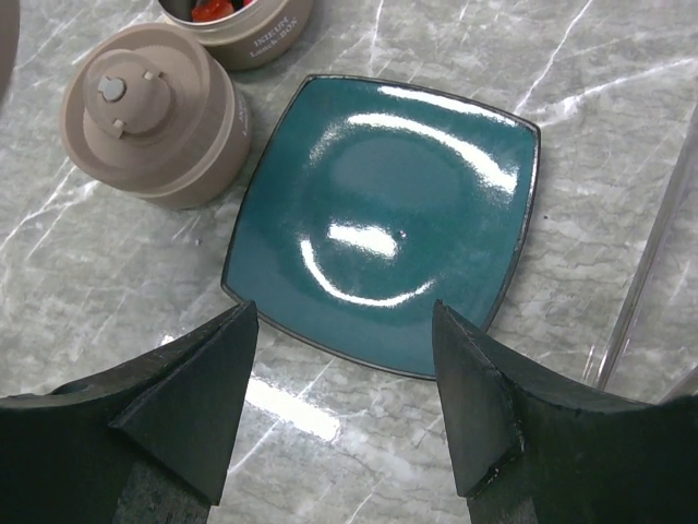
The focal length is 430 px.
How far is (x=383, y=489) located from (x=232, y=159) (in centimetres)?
24.6

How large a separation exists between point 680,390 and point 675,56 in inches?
8.34

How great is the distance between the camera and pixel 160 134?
27.8 cm

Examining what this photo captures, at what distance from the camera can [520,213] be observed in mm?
261

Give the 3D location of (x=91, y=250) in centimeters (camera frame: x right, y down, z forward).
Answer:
(-21.9, -0.8, 35.1)

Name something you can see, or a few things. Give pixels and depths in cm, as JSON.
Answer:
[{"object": "open lunch box", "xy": [267, 33], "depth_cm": 31.0}, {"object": "plate", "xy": [382, 207], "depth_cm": 28.7}]

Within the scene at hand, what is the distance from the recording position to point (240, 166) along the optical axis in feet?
1.07

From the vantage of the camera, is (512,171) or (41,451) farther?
(512,171)

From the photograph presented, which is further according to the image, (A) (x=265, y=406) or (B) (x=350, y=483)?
(A) (x=265, y=406)

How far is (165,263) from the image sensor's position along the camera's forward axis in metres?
0.33

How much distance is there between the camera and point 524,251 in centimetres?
27.6

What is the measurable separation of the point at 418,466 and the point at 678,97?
287 millimetres

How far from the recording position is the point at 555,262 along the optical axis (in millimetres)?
270

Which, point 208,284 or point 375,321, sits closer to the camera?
point 375,321

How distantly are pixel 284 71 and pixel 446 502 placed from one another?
32.9cm

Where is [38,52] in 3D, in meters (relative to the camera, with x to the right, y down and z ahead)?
(-0.305, -0.198, 0.407)

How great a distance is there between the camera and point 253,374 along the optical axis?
0.30 m

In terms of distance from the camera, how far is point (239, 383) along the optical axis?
0.13 metres
